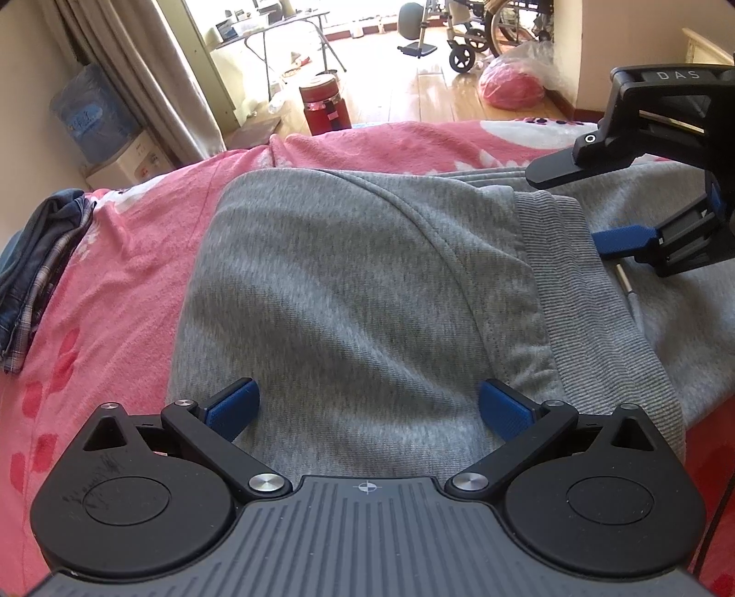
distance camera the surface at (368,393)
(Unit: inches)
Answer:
About 5.7 in.
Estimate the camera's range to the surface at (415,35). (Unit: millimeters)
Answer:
Roughly 1327 mm from the viewpoint.
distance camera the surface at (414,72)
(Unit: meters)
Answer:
Somewhere near 1.531 m.
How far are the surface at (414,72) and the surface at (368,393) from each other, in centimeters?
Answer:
~189.5 cm
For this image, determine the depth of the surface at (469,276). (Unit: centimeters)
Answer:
16.8 cm, roughly.
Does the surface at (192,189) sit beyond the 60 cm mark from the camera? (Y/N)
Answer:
N
